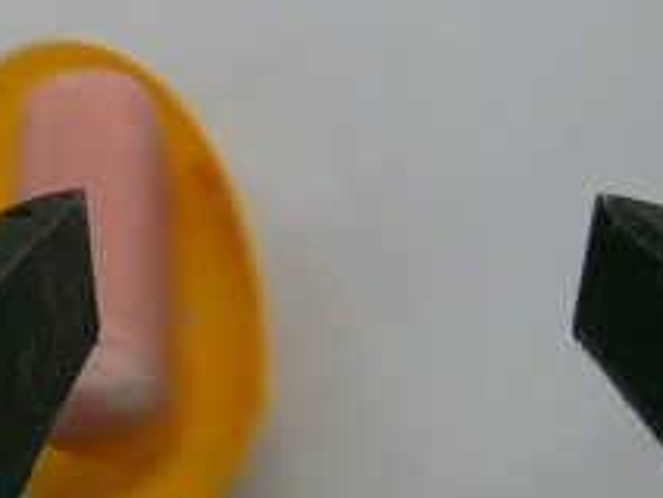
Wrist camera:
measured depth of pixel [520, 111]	10 in
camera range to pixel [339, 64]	10 in
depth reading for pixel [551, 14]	11 in
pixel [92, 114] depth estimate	6 in
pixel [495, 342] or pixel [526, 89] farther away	pixel [526, 89]
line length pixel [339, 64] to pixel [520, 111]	3 in
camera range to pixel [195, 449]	6 in
